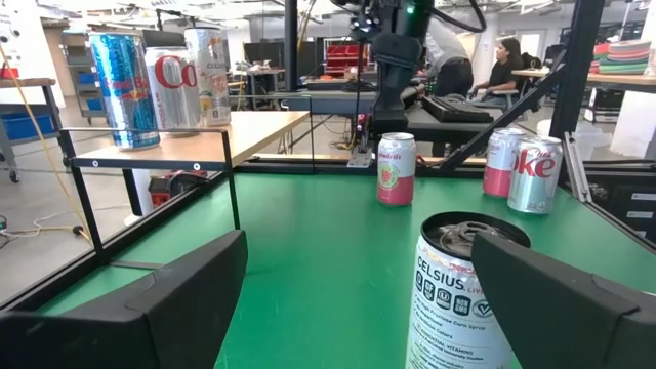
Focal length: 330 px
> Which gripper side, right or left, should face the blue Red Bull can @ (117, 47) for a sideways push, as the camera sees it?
left
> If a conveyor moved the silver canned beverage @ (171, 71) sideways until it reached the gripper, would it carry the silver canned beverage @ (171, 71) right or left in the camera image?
right
